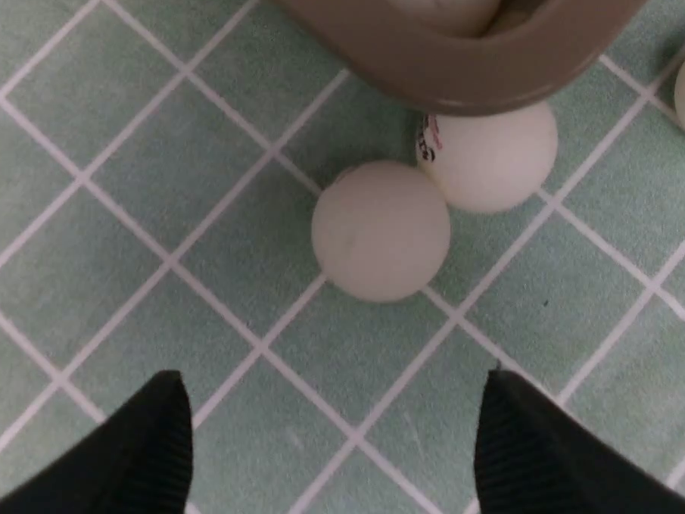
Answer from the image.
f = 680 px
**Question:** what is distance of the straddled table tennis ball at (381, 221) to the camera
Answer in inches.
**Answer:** approximately 7 in

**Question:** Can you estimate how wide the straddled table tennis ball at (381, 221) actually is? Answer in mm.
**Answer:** approximately 40 mm

